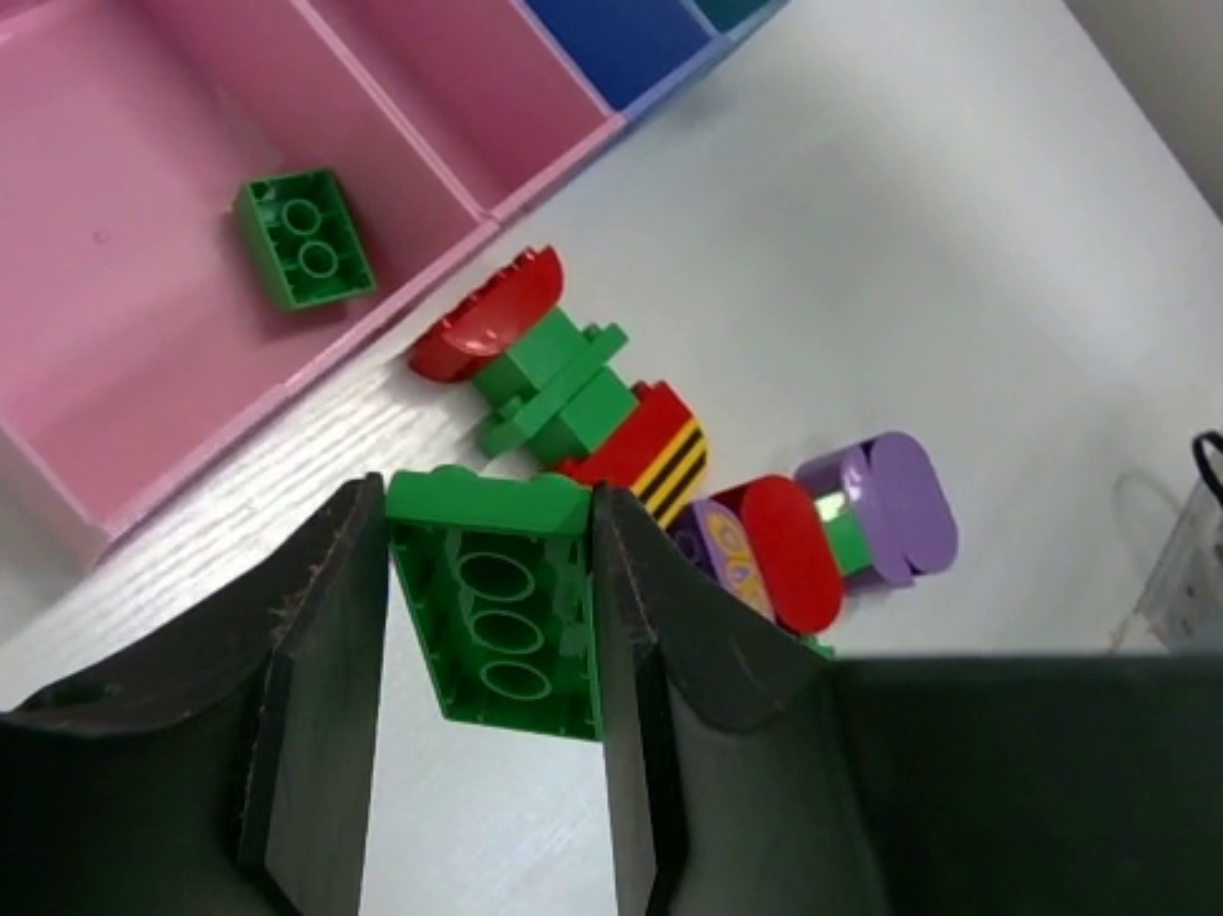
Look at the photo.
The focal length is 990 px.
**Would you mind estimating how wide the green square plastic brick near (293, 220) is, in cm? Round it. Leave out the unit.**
4

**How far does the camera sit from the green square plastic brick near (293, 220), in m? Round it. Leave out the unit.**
0.35

